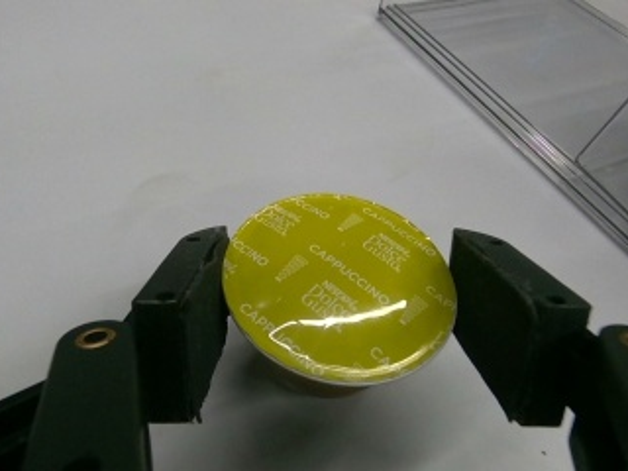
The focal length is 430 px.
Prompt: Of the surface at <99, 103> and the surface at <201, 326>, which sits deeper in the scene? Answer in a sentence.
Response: The more distant is the surface at <99, 103>.

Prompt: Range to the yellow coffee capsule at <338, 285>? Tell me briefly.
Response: 3.7 in.

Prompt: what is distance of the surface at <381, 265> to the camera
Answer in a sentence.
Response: The camera is 3.9 in from the surface at <381, 265>.

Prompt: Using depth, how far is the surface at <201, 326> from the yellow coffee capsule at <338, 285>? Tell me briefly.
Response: Straight line: 1.2 in.

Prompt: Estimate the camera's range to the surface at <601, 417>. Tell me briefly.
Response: Looks like 2.6 in.

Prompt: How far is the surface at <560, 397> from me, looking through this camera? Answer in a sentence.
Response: The depth is 3.0 in.

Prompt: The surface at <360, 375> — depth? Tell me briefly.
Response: 3.2 in from the camera.

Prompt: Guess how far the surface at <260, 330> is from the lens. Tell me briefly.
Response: Approximately 3.3 in.

